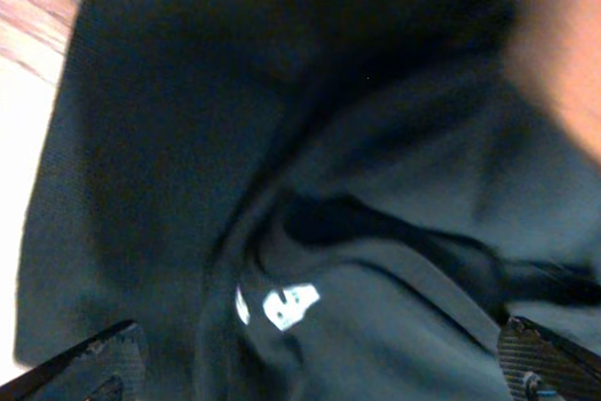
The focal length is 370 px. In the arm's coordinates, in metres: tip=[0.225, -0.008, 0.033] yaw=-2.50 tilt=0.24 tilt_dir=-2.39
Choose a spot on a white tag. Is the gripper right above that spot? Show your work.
White tag: pixel (281, 308)
Where the gripper would land: (291, 249)
Gap right in the image: about -0.005 m
Gap up in the image: about -0.026 m
Image right, in the arm's axes = (cos(yaw), sin(yaw)) = (cos(-2.50), sin(-2.50)) = (-0.801, -0.598)
Image up, in the arm's axes = (-sin(yaw), cos(yaw)) = (0.598, -0.801)
Move = gap right * image right + gap up * image up = -0.005 * (-0.801, -0.598) + (-0.026) * (0.598, -0.801) = (-0.012, 0.024) m
New position = tip + move = (0.225, -0.008) + (-0.012, 0.024) = (0.213, 0.016) m
Length of the move = sqrt((-0.012)^2 + 0.024^2) = 0.027 m
Lined up (within 0.02 m)? 0.027 >= 0.02, so no
